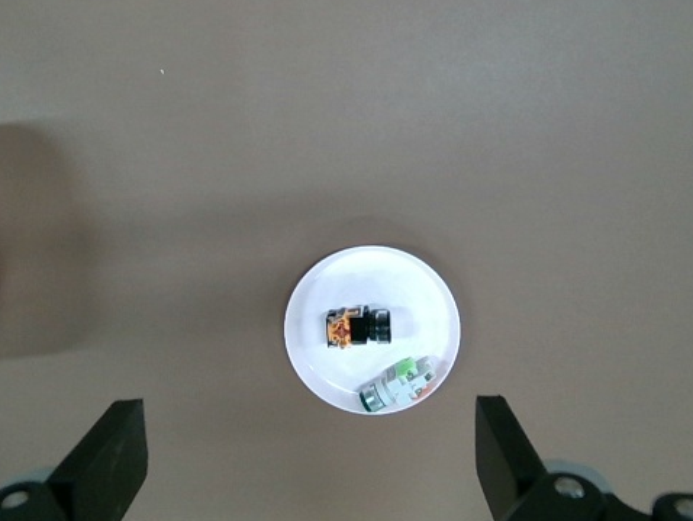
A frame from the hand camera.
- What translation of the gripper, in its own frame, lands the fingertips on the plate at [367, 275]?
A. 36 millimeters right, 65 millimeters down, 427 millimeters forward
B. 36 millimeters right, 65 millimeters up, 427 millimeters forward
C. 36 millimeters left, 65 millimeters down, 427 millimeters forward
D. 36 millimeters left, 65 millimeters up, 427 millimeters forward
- A
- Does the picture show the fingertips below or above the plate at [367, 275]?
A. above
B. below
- B
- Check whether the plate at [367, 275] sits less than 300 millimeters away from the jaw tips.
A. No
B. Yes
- A
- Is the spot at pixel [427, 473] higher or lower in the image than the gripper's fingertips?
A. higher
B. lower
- B
